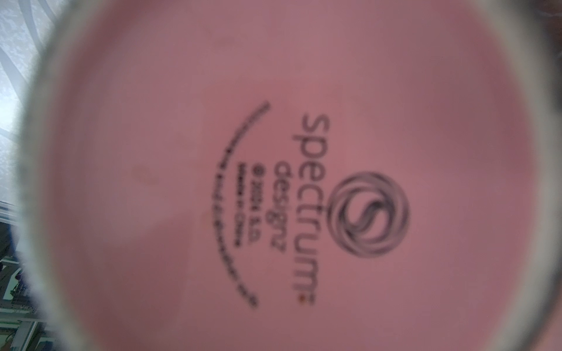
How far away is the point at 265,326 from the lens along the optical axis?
6.6 cm

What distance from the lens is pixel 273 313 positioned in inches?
2.82

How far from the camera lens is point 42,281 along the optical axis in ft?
0.23

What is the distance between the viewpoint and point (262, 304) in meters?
0.06
